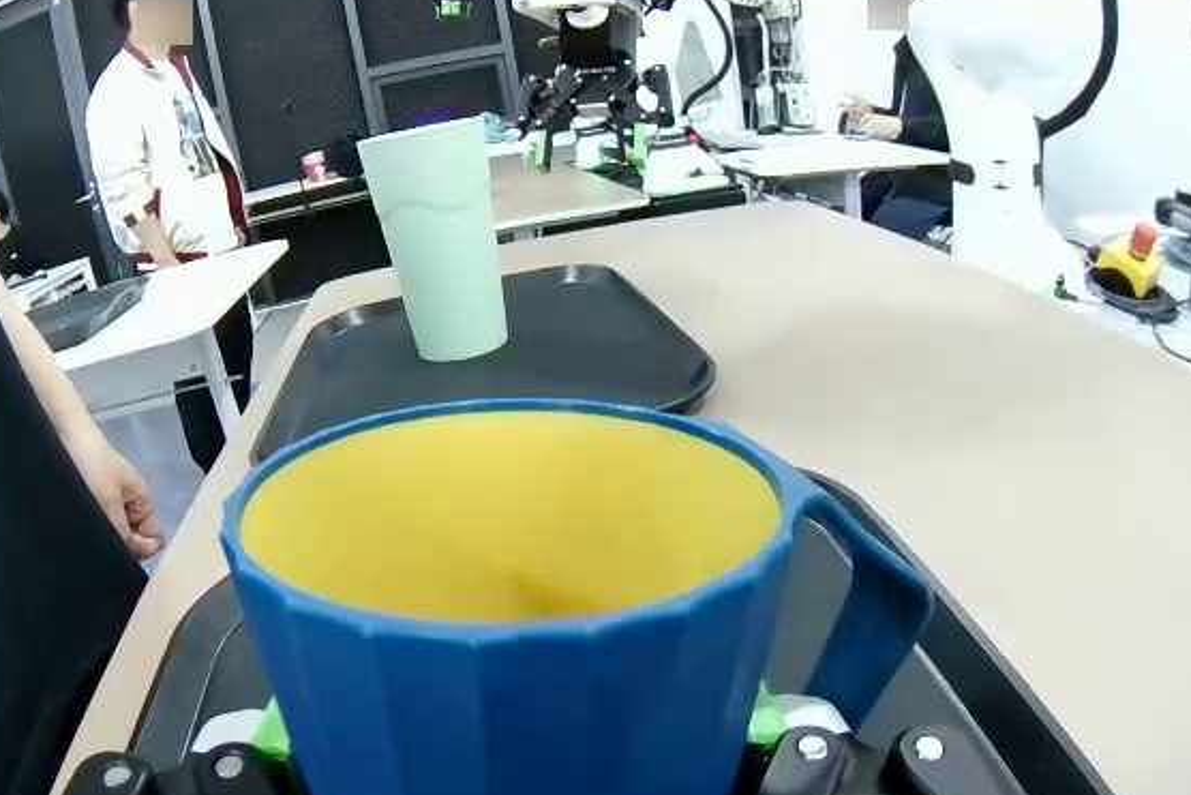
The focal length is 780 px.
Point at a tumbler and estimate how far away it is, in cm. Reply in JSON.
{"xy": [435, 238], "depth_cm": 49.2}
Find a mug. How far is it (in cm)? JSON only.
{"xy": [519, 652], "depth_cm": 6.9}
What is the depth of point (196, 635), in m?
0.27
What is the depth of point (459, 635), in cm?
6.9
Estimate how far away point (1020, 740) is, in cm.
16.2
